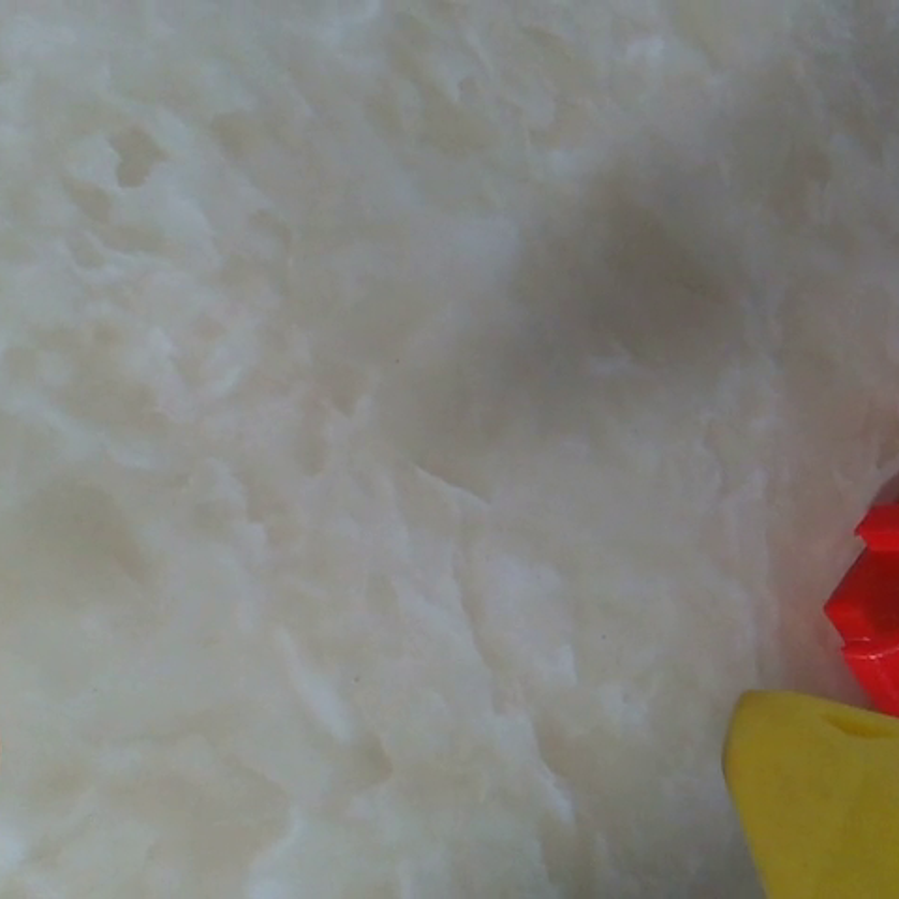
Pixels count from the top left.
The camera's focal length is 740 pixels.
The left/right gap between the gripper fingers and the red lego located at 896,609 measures 15.4 centimeters to the right.
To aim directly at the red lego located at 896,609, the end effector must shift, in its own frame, down.
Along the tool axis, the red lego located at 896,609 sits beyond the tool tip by 10.0 centimeters.
